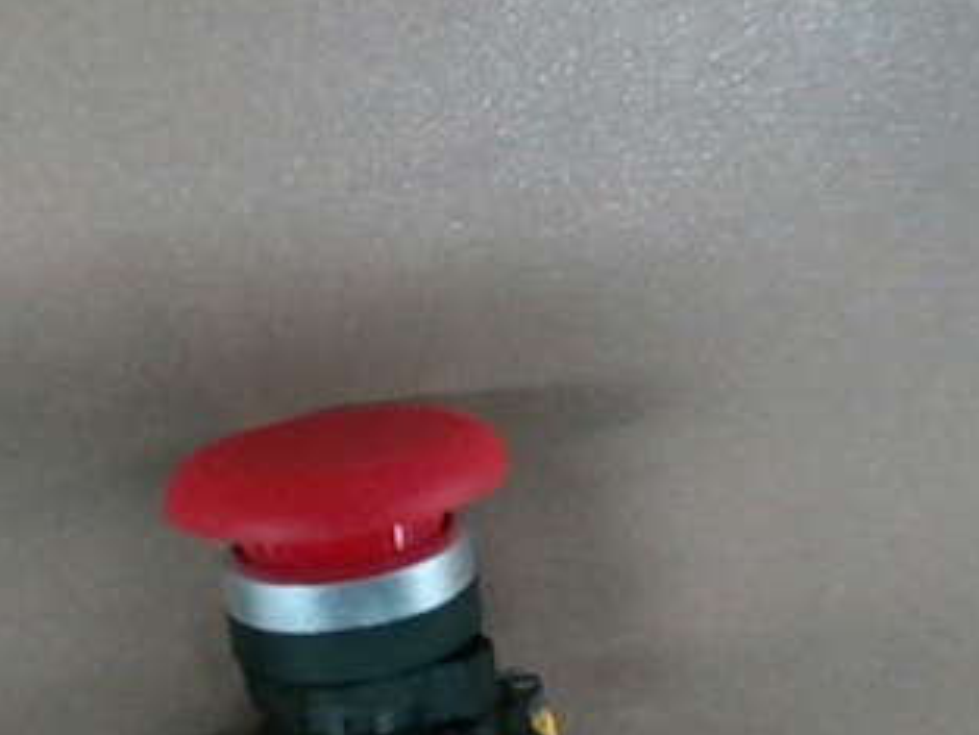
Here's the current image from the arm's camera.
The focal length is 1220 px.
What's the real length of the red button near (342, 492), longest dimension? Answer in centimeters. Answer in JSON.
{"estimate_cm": 3.9}
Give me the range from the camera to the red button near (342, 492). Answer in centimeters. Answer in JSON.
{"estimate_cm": 13.7}
